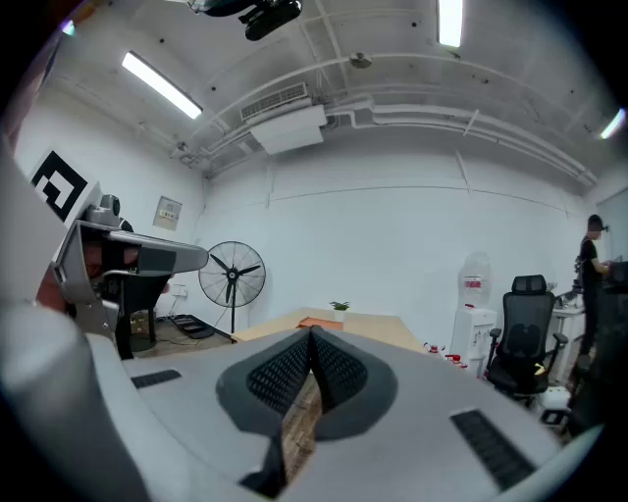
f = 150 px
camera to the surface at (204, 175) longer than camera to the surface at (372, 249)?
yes
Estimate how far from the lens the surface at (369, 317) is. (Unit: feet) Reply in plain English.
Roughly 4.1 feet.
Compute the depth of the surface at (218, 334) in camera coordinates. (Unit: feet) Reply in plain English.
The camera is 6.2 feet from the surface at (218, 334).
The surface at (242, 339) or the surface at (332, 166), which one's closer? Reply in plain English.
The surface at (242, 339) is in front.
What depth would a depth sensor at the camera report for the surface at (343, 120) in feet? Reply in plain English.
Its depth is about 5.5 feet.
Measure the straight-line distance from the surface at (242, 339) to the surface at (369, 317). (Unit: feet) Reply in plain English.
3.5 feet
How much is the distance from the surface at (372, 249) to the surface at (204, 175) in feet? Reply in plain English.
Just about 11.1 feet.
